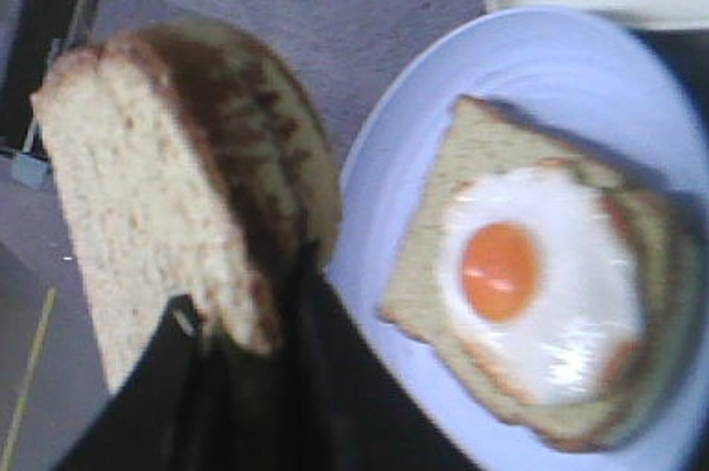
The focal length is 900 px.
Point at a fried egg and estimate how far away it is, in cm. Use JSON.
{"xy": [540, 280], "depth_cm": 32.6}
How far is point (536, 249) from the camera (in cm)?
33.0
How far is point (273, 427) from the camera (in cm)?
9.3
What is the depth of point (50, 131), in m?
0.148
